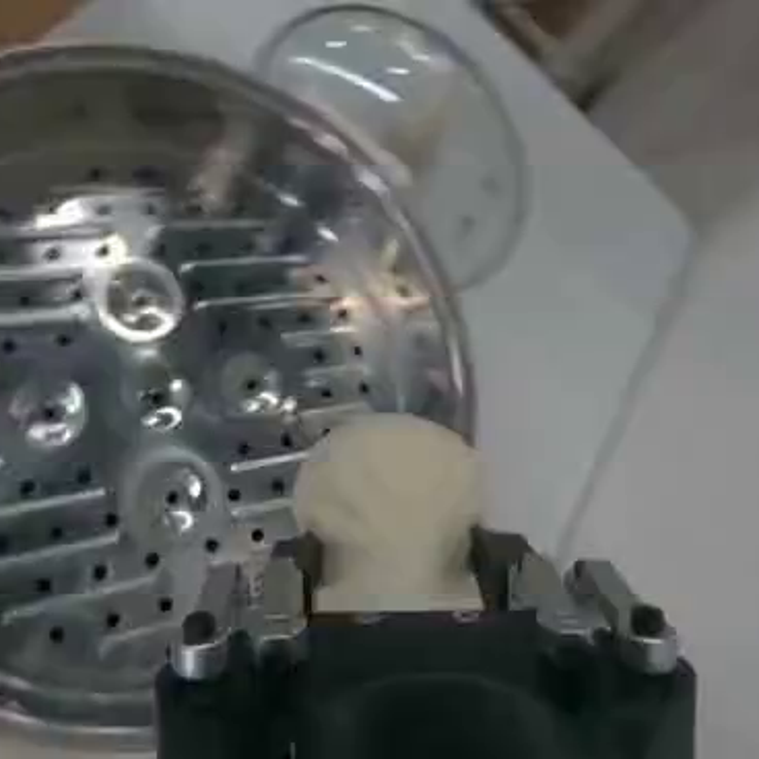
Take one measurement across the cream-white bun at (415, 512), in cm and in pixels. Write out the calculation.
True span ≈ 5.1 cm
Edges: (298, 512), (481, 512)
Span in pixels = 481 − 298 = 183 px
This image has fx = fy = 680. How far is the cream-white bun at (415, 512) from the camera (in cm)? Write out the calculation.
Depth = focal length × true span / span in pixels = 680 × 5.1 / 183 = 19.0 cm
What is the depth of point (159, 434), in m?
0.342
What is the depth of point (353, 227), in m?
0.370
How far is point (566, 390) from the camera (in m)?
0.642
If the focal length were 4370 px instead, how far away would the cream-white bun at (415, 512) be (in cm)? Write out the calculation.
Depth = focal length × true span / span in pixels = 4370 × 5.1 / 183 = 121.8 cm
